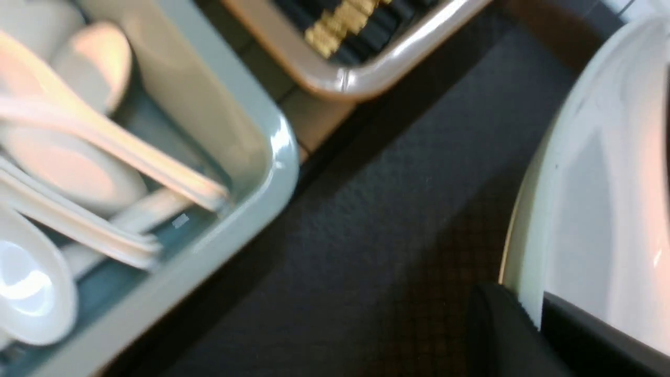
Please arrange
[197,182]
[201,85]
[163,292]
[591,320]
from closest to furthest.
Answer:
[591,320] < [163,292] < [201,85] < [197,182]

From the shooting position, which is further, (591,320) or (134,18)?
(134,18)

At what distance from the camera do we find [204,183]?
0.254m

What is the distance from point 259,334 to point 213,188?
86 mm

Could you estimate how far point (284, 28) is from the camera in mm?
216

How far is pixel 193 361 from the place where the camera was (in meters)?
0.259

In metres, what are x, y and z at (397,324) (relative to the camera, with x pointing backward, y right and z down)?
(-0.280, 0.036, 0.077)

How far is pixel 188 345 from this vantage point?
260 millimetres

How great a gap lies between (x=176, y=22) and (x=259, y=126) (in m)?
0.059

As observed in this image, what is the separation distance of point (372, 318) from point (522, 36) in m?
0.220

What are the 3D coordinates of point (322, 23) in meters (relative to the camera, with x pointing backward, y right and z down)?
(-0.307, -0.009, -0.110)

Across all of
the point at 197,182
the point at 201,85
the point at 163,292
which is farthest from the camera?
the point at 197,182

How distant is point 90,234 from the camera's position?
0.241 metres

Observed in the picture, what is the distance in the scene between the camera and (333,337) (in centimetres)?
27.3

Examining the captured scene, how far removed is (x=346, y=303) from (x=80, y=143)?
16.8 cm

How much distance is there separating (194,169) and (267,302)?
88mm

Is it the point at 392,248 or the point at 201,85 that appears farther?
the point at 392,248

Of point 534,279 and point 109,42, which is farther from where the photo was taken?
point 109,42

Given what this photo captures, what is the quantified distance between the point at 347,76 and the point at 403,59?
0.095 ft

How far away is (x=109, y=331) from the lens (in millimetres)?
178

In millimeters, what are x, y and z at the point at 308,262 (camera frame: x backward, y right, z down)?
(-279, -17, 40)

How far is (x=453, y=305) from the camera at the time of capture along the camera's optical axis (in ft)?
0.943

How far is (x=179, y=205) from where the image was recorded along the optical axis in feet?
0.844
